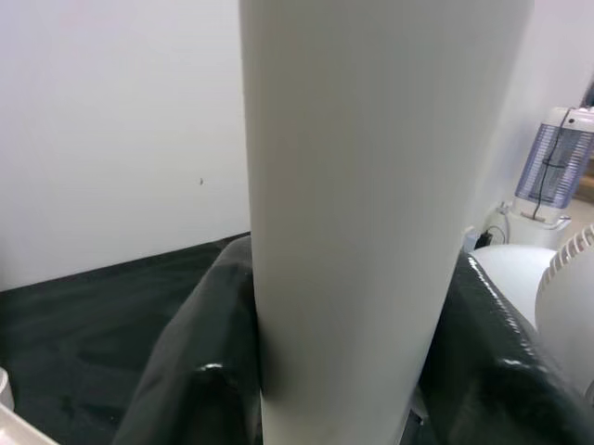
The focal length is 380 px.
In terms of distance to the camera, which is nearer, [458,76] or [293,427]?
[458,76]

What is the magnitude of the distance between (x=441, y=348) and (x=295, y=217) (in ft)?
0.111

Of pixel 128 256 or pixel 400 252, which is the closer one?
pixel 400 252

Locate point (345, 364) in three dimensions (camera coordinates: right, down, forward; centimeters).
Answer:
(0.8, 2.3, 6.1)

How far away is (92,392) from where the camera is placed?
0.391 m

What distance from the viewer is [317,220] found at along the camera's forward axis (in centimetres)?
5.4

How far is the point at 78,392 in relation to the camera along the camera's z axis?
38.9 centimetres

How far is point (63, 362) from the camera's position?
0.423 metres

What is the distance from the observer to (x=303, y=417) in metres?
0.070

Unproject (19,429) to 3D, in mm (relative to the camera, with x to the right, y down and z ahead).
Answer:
(-235, 173, 314)

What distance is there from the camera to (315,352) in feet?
0.201

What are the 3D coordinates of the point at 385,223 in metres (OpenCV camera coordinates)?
(0.012, 0.000, 0.053)

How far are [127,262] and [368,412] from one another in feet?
1.905

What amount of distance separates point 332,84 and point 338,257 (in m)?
0.025

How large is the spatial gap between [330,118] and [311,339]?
0.035m

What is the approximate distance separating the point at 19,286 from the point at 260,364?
53.1 cm

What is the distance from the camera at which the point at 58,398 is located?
1.247ft

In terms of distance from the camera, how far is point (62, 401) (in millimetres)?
377

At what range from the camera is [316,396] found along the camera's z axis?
66mm

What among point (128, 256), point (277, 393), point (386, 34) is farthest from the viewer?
point (128, 256)

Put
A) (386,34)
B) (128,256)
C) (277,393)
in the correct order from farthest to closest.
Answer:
1. (128,256)
2. (277,393)
3. (386,34)

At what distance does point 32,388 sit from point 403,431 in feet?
1.485
